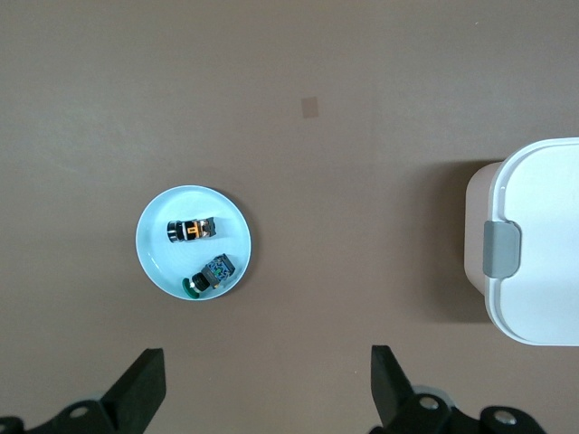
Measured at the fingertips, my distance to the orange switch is 39.2 centimetres.
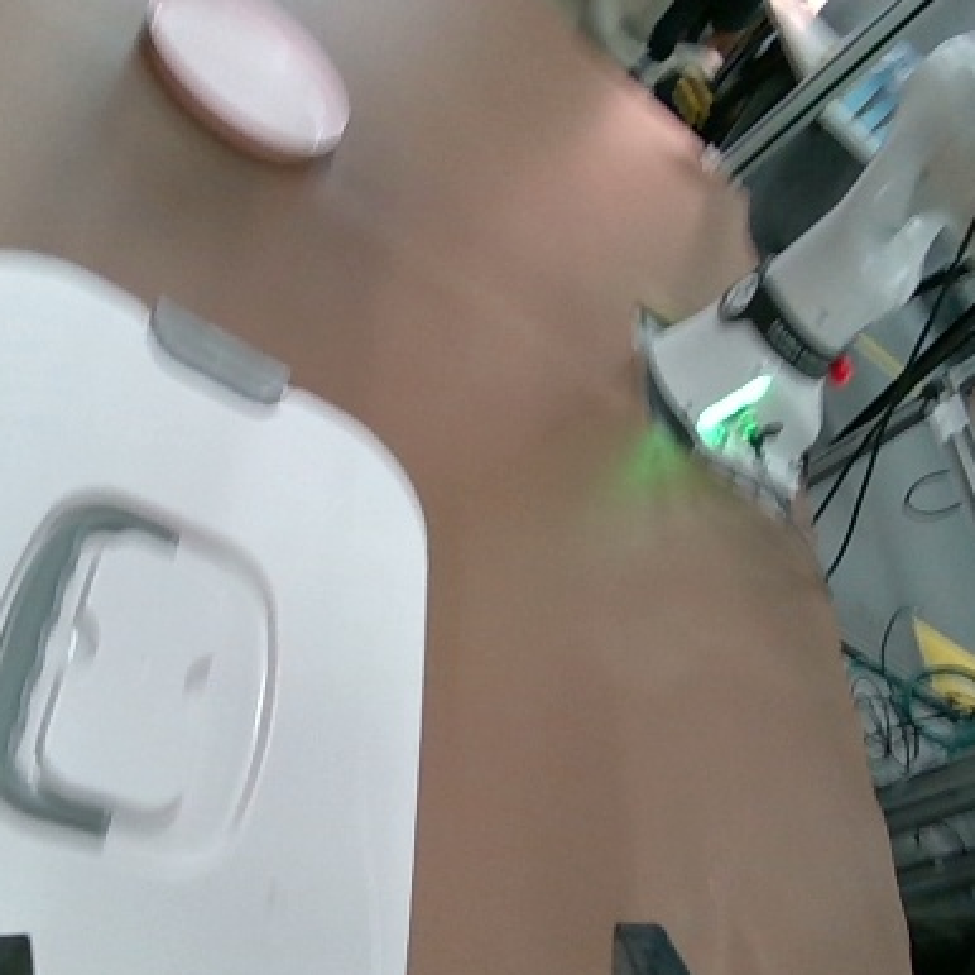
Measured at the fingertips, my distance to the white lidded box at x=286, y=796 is 18.7 centimetres.
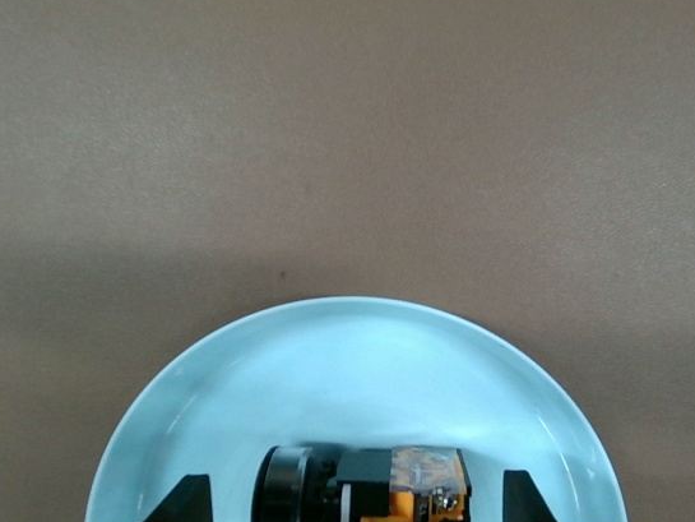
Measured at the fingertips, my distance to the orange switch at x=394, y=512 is 1.9 centimetres.
